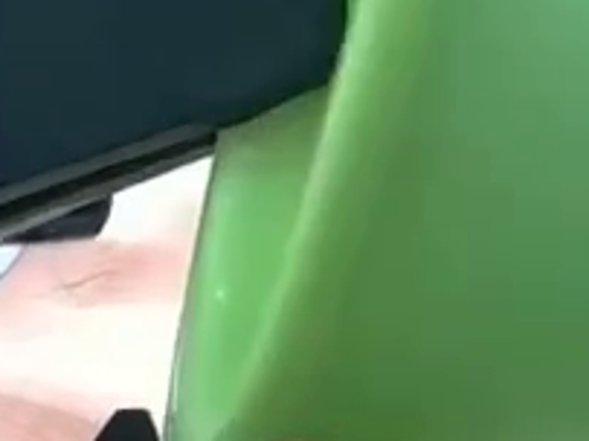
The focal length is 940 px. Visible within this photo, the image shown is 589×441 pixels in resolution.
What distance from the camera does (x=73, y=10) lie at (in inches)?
3.61

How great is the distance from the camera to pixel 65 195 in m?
0.10

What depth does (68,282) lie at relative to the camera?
0.53 meters

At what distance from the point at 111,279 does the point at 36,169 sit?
0.43 m

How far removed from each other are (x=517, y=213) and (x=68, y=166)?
0.140 feet

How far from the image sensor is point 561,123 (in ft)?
0.24

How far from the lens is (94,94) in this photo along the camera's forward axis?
0.09m

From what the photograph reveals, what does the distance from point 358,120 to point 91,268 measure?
18.71 inches

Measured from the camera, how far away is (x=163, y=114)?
9.4 cm

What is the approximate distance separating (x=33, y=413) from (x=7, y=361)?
0.172ft

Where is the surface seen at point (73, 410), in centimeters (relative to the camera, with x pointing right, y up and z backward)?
(-11.0, -9.6, -46.1)

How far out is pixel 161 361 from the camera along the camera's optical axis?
0.45 meters

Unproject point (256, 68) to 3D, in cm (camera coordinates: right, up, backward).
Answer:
(-0.4, 1.5, -9.6)

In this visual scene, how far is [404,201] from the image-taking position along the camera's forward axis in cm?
7.3

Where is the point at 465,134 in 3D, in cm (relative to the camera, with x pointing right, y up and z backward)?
(1.1, 0.6, -7.2)

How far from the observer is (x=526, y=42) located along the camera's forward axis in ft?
0.23
